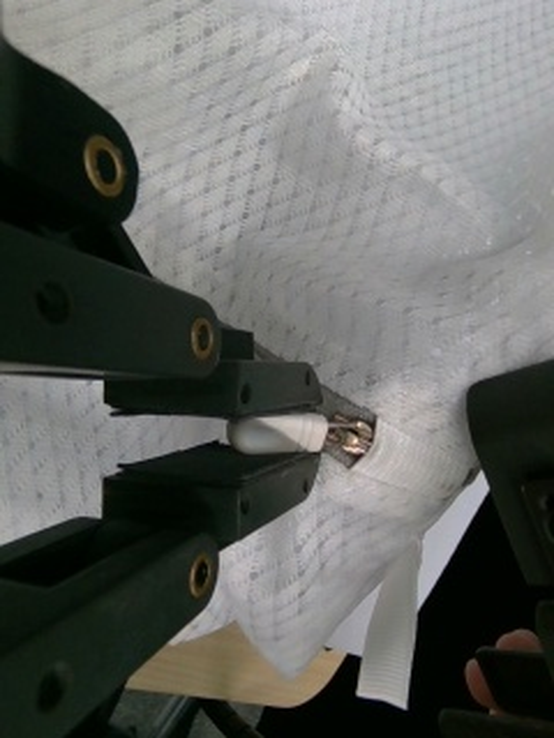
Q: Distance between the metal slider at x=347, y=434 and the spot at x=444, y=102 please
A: about 14.4 cm
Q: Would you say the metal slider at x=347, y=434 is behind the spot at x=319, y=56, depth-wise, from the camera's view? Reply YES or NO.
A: NO
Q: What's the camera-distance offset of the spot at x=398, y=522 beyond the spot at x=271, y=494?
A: about 5.2 cm
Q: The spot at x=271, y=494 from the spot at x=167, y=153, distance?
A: about 11.3 cm
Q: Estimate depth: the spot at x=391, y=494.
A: about 13.1 cm
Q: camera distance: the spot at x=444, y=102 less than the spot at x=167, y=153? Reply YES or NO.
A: NO
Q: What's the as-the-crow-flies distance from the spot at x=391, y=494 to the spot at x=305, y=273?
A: about 7.2 cm
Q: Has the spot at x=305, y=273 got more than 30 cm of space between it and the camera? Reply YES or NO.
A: NO
